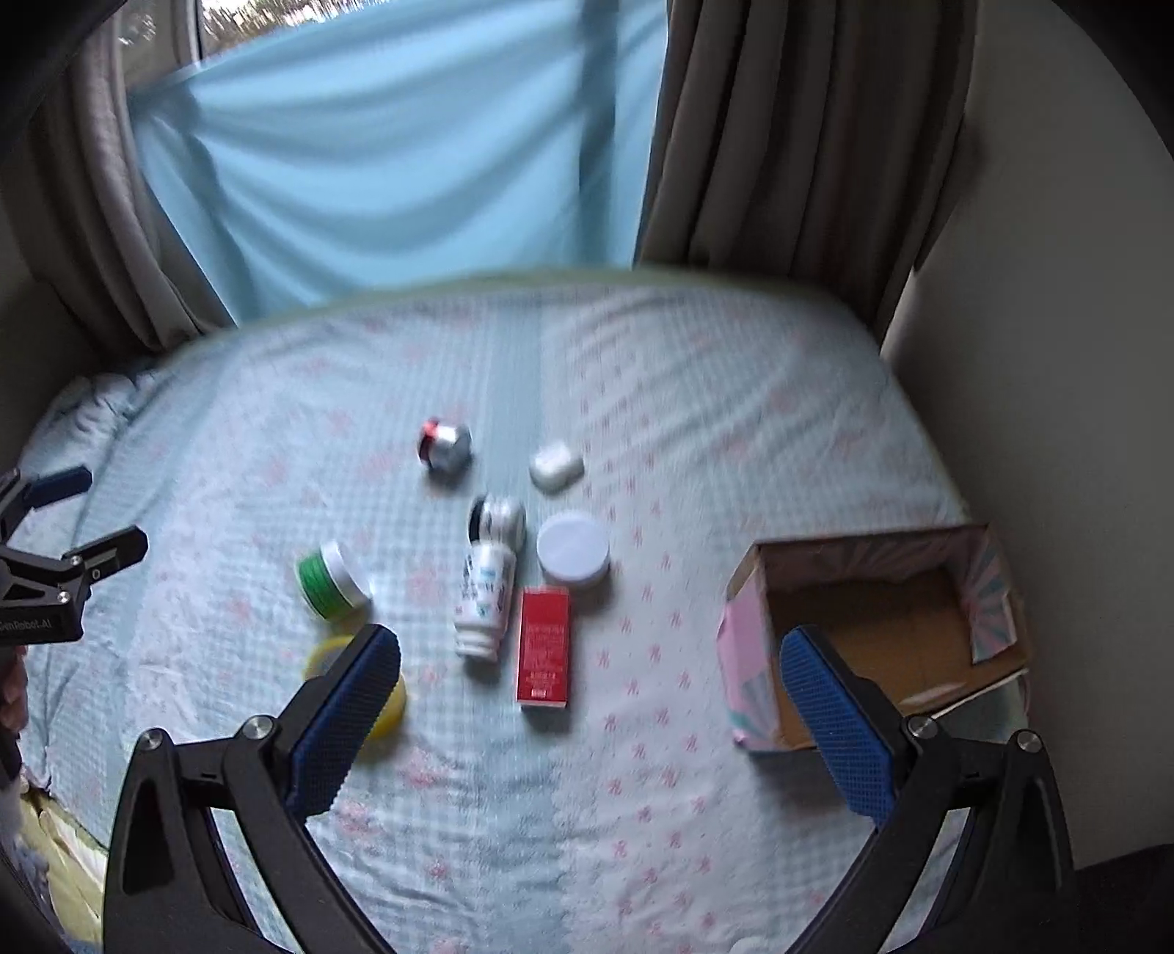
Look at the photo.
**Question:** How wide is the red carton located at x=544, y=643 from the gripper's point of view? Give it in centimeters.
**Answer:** 4.3

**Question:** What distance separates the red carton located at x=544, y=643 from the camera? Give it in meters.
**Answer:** 0.369

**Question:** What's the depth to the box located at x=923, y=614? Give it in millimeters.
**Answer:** 393

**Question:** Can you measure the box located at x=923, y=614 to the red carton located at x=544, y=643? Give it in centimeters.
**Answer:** 41.8

